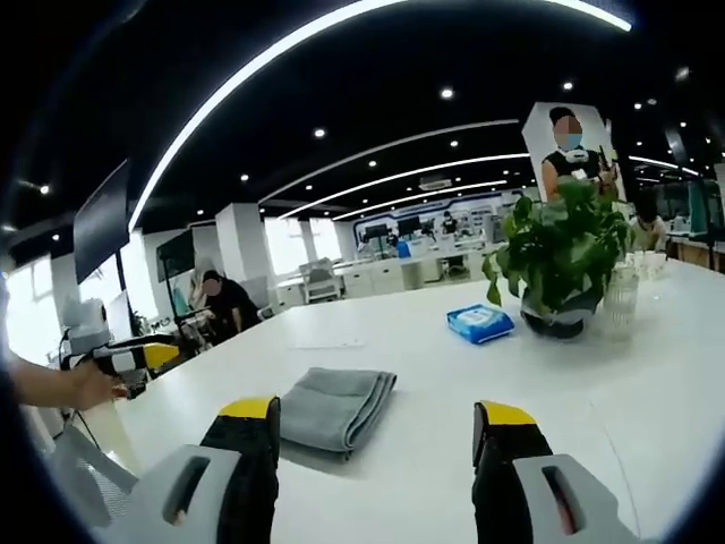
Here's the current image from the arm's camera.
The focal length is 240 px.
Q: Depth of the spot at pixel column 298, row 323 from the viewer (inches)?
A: 38.8 inches.
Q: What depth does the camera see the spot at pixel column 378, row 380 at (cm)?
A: 36.8 centimetres.
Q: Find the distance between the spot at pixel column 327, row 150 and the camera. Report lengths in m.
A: 3.281 metres.
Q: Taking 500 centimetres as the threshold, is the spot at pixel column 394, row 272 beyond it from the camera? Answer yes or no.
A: No.
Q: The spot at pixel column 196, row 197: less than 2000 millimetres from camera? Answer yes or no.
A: No.
